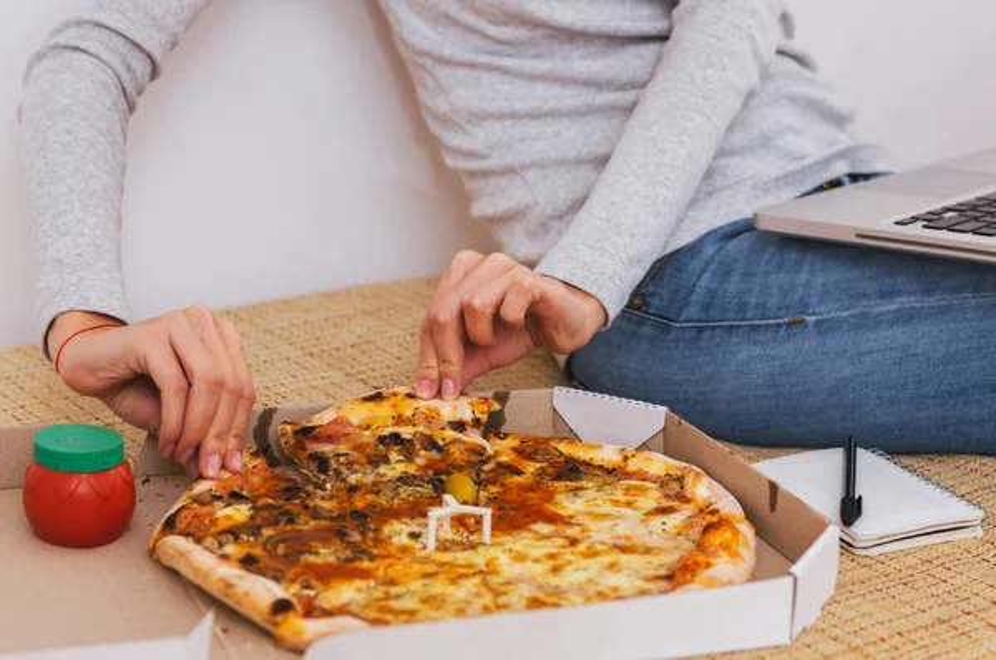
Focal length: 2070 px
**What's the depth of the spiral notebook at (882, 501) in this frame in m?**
1.43 metres.

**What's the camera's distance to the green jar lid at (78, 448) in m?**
1.27 metres.

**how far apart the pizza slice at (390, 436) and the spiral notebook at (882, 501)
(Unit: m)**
0.34 metres.

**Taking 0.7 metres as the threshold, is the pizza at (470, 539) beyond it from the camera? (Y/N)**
Y.

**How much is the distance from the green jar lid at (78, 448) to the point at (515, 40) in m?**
0.59 metres.

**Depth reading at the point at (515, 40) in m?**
1.70 metres.

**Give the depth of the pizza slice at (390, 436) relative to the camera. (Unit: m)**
1.36 metres.

